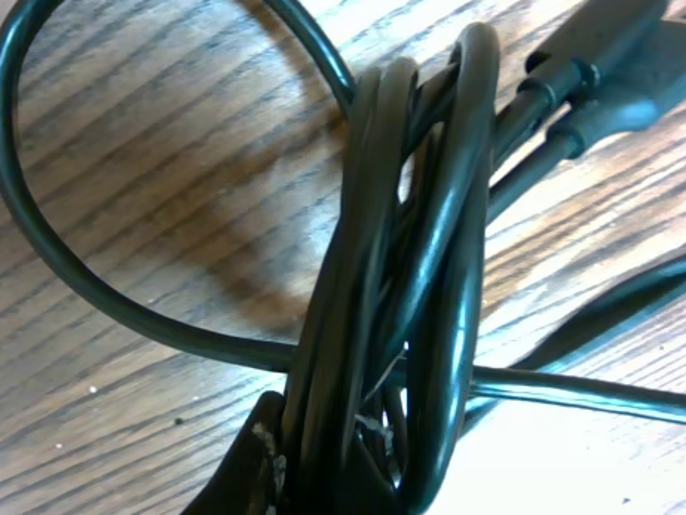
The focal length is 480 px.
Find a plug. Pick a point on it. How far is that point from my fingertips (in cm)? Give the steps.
Where the fingertips would meet: at (303, 419), depth ≈ 9.5 cm
Plug: at (679, 60), depth ≈ 7.2 cm
Forward = object depth − fingertip depth = 7.2 − 9.5 = -2.3 cm
Right of the fingertips ≈ 5.7 cm
Down from the fingertips ≈ -6.2 cm
Total distance = √(forward² + right² + down²) = √((-2.3)² + 5.7² + (-6.2)²) = 8.7 cm
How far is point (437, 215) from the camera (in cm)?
6.5
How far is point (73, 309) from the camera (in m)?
0.116
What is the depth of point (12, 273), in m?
0.111
